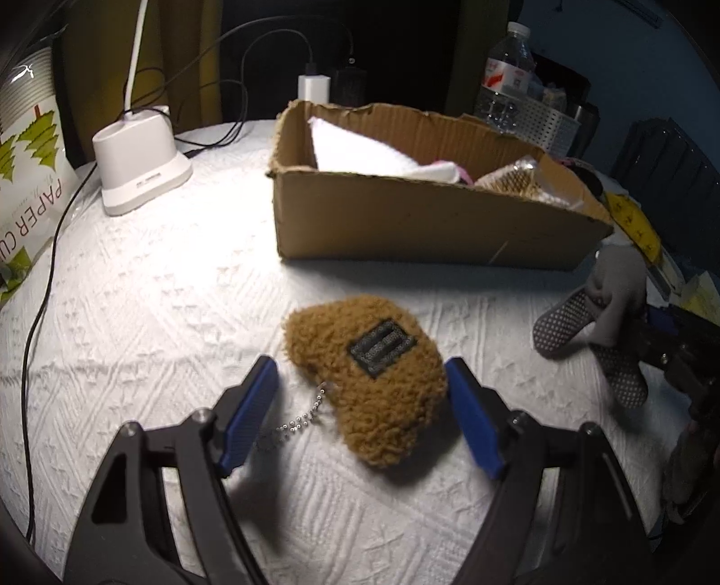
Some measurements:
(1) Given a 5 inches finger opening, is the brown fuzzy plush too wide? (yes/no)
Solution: no
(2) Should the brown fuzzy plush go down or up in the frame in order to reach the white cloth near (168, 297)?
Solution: up
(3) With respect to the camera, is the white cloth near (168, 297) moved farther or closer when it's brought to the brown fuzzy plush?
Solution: closer
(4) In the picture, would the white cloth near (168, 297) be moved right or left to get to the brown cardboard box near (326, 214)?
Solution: right
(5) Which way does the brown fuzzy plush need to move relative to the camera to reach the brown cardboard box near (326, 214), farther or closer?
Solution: farther
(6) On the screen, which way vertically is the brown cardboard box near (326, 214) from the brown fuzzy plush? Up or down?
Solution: up
